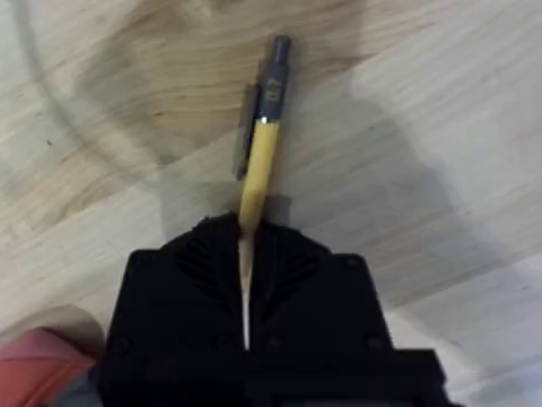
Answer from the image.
<question>distance from camera to the surface at x=391, y=79? Tell me briefly.</question>
<answer>The depth is 17.2 cm.</answer>
<question>Which one is more in the foreground, the surface at x=445, y=365 or the surface at x=182, y=148? Tell me briefly.</question>
<answer>The surface at x=182, y=148 is closer to the camera.</answer>
<question>Does the surface at x=44, y=145 lie beyond 10 cm of the camera? True or false?</question>
<answer>true</answer>
<question>Tell me the distance from the viewpoint to the surface at x=340, y=176. Tell me briefly.</question>
<answer>The depth is 19.4 cm.</answer>
